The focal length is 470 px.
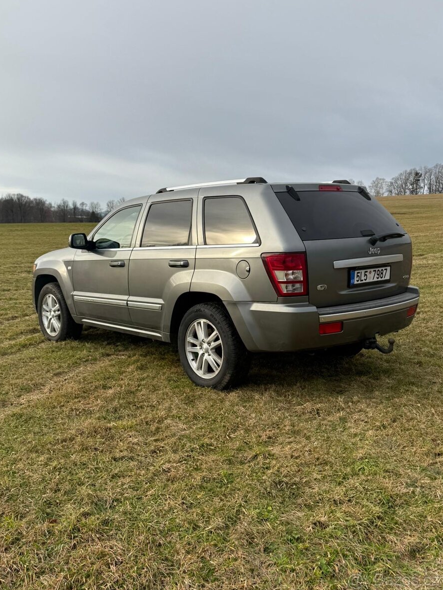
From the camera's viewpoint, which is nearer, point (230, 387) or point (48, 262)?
point (230, 387)

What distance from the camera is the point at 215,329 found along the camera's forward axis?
4.05m

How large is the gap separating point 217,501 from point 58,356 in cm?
342

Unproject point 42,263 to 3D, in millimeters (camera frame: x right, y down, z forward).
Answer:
(-2336, -408, 6157)

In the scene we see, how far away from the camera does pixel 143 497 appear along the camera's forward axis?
2518 millimetres

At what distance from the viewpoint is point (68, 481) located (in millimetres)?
2685

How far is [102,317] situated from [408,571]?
4044 millimetres

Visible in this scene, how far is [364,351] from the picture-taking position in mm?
5330

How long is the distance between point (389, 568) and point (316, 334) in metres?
1.78

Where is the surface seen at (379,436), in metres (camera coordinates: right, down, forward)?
(1.06, 0.95, 3.17)

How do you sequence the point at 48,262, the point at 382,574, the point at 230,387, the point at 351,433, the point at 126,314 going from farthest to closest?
the point at 48,262
the point at 126,314
the point at 230,387
the point at 351,433
the point at 382,574

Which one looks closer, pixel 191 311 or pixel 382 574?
pixel 382 574

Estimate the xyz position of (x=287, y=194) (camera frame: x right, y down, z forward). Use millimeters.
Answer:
(530, -810, 3795)

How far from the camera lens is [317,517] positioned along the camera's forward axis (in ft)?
7.56

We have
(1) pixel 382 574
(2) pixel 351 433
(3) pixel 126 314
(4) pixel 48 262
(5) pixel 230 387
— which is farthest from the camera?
(4) pixel 48 262

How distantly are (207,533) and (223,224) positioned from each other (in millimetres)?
2501

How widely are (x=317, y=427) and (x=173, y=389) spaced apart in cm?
138

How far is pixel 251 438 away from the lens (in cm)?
319

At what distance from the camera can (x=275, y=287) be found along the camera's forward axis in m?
3.52

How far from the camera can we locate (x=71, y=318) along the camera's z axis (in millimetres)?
5891

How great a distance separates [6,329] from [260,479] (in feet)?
17.6

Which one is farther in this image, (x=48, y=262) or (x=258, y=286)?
(x=48, y=262)

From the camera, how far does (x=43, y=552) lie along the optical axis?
6.94ft
